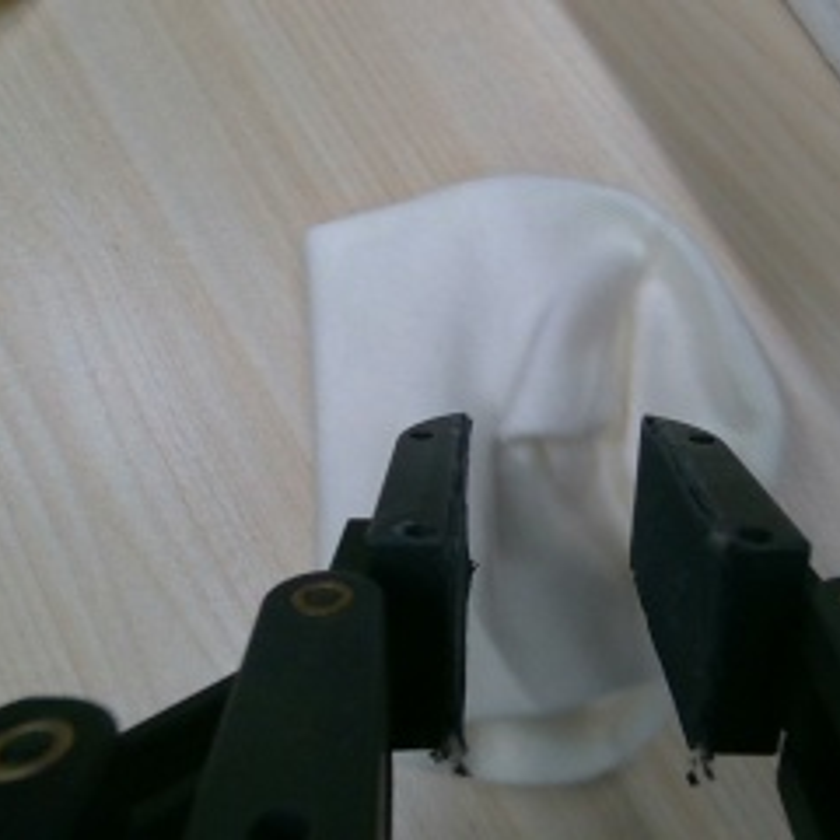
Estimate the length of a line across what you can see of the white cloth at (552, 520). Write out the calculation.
Real size ≈ 9.7 cm
Edges: (539, 181), (562, 779)
Apparent size = √((562 - 539)² + (779 - 181)²) = 598 px
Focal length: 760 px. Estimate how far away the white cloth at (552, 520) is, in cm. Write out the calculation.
Distance from the camera = focal length · real size / apparent size = 760 · 9.7 / 598 = 12.3 cm
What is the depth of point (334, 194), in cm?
14.9
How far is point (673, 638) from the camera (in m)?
0.080
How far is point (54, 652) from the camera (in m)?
0.137
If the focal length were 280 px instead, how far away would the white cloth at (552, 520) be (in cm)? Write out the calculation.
Distance from the camera = focal length · real size / apparent size = 280 · 9.7 / 598 = 4.5 cm
